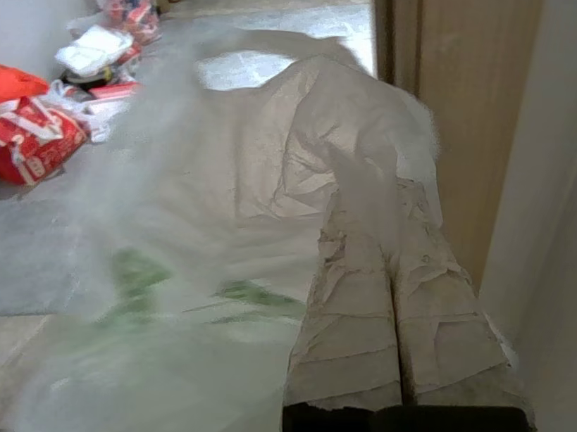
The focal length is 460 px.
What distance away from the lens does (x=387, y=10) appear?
0.338m

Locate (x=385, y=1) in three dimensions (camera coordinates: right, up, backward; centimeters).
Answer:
(7.4, 16.3, -33.8)

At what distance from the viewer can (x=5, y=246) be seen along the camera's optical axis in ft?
4.080

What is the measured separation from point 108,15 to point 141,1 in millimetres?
149

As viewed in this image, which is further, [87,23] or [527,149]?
[87,23]

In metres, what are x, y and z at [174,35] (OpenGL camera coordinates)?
(-0.496, 0.795, -2.070)

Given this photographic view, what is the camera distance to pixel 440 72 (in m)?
0.307

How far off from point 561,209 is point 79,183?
1318mm

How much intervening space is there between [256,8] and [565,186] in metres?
2.073

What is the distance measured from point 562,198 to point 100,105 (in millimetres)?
1494

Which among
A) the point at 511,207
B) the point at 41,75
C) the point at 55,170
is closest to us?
the point at 511,207

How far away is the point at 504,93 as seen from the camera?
12.54 inches

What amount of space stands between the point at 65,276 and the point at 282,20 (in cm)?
144.9

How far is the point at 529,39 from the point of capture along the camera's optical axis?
0.294m

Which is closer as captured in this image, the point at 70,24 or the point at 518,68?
the point at 518,68

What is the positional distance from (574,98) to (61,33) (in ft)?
6.432

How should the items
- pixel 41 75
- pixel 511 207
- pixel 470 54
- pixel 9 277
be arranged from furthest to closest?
pixel 41 75 → pixel 9 277 → pixel 511 207 → pixel 470 54

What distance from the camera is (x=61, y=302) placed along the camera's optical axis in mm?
1077

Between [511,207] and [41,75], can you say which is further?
[41,75]

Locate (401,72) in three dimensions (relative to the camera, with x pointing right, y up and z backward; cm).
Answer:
(8.6, 10.9, -33.7)

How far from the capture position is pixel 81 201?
4.360 feet

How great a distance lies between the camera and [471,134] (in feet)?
1.122

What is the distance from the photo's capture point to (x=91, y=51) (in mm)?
1732
